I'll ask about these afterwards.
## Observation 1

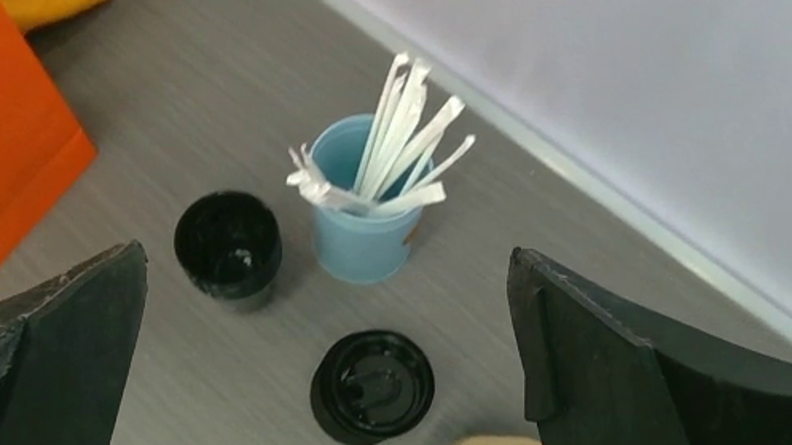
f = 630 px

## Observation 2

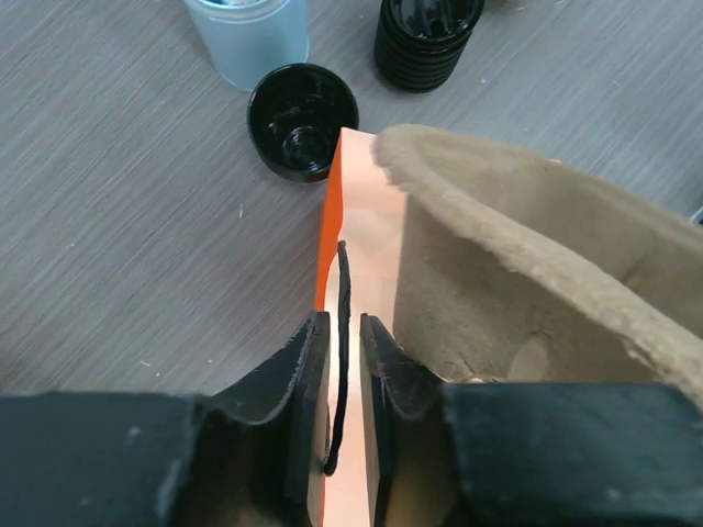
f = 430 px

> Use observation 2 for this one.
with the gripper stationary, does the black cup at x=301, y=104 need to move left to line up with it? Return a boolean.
False
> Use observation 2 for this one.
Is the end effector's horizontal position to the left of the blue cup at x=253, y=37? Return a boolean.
False
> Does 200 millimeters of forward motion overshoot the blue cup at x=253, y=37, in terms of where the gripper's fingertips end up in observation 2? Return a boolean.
False
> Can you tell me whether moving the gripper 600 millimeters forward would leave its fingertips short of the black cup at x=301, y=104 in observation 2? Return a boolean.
False
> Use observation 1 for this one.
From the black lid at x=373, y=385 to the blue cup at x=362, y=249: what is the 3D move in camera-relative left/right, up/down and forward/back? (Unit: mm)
8 left, 109 up, 44 forward
